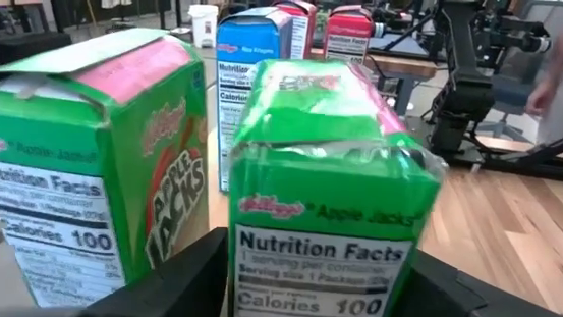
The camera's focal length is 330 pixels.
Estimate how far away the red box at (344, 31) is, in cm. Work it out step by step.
Actual size ≈ 4.1 cm
Opposite edges: (326, 29), (371, 35)
Size in pixels = √((371 - 326)² + (35 - 29)²) = 45 px
Distance from the camera = focal length · actual size / size in pixels = 330 · 4.1 / 45 = 30.1 cm
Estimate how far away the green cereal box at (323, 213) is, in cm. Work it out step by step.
Actual size ≈ 3.8 cm
Opposite edges: (230, 212), (426, 215)
Size in pixels = √((426 - 230)² + (215 - 212)²) = 196 px
Distance from the camera = focal length · actual size / size in pixels = 330 · 3.8 / 196 = 6.4 cm
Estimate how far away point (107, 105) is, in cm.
7.4
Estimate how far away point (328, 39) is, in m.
0.30
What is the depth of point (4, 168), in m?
0.08
